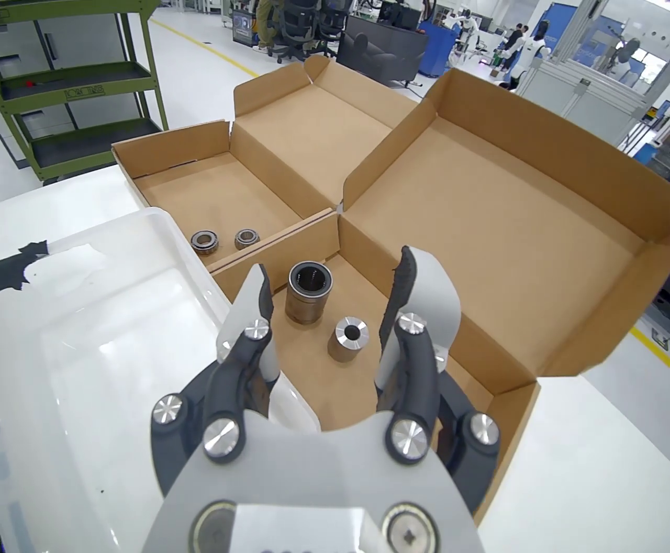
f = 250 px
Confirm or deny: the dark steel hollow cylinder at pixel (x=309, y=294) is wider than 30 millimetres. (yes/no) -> yes
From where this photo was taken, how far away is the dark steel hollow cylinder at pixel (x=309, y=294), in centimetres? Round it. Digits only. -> 27
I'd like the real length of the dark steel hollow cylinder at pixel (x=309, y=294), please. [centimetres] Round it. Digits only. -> 8
